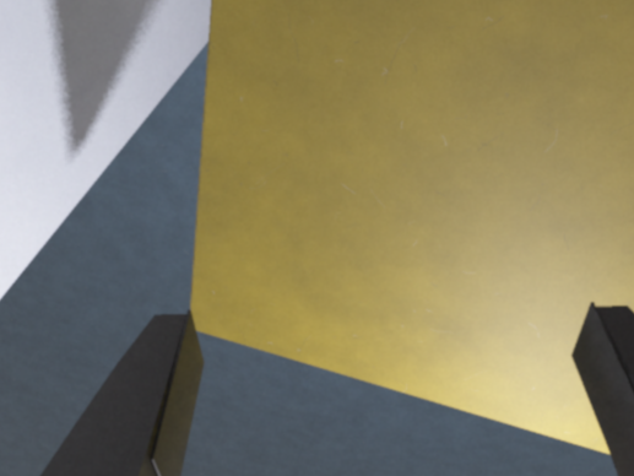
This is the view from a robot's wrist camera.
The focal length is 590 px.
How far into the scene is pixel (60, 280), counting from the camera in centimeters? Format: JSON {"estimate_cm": 184.6}
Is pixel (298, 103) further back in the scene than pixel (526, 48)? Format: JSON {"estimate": true}
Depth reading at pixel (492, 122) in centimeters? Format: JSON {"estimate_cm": 36.6}
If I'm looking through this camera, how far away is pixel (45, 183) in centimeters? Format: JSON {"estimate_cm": 61.1}
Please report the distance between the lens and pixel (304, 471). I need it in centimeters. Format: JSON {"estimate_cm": 239.5}
